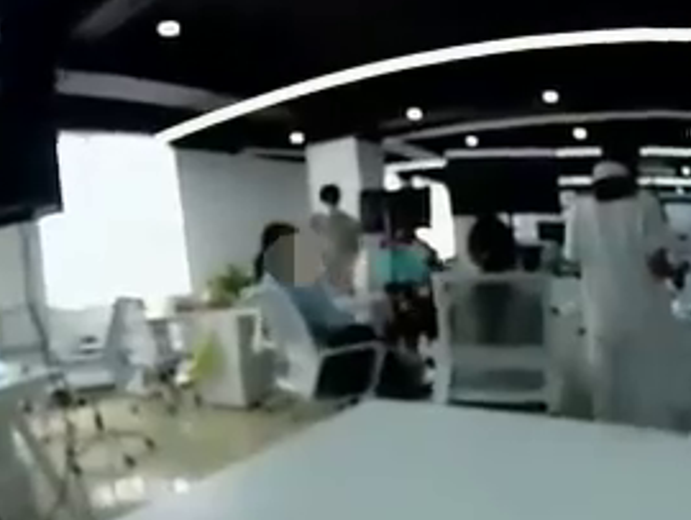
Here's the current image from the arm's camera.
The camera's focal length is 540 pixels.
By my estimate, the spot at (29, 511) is 1.9 m from the camera.
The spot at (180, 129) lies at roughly 5.4 m from the camera.
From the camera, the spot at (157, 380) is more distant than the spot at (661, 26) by 1.2 m.
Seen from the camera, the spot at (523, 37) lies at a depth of 3.5 m.
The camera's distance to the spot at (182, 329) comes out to 4.3 m.
